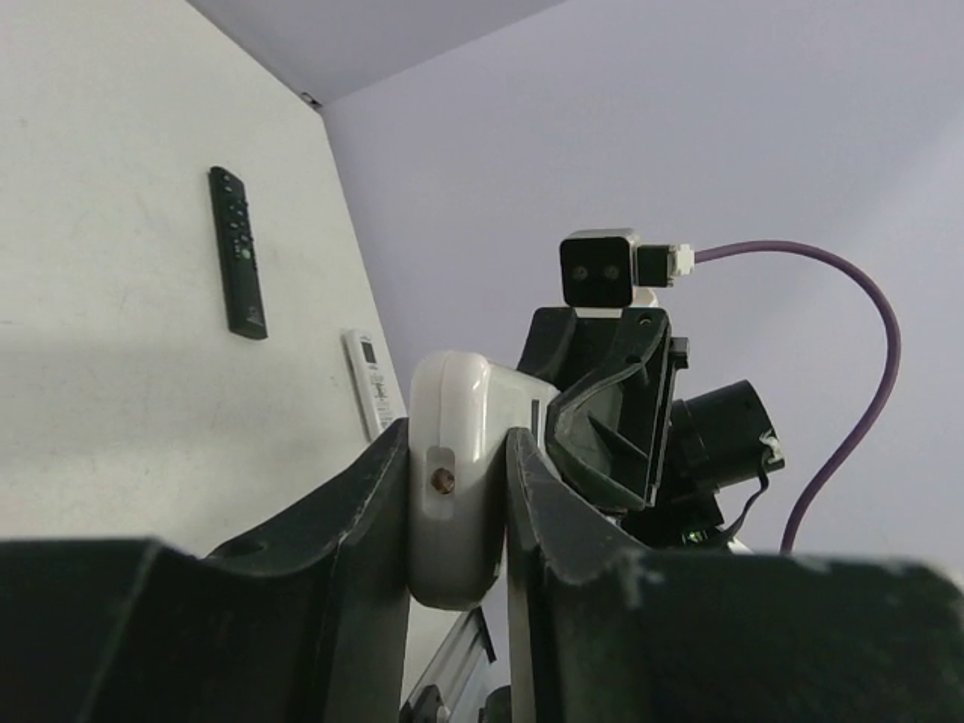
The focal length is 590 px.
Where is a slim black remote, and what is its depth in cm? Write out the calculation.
Pixel: (238, 271)
Edge pixels: (223, 169), (249, 338)
Size in the image = √((249 - 223)² + (338 - 169)²) = 171 px
Real size ≈ 15.1 cm
Depth = focal length · real size / size in the image = 590 · 15.1 / 171 = 52.1 cm
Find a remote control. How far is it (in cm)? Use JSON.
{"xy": [371, 383], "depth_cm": 65.6}
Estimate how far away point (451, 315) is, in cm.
80.9
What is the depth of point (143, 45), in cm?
47.7
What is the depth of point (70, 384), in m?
0.32
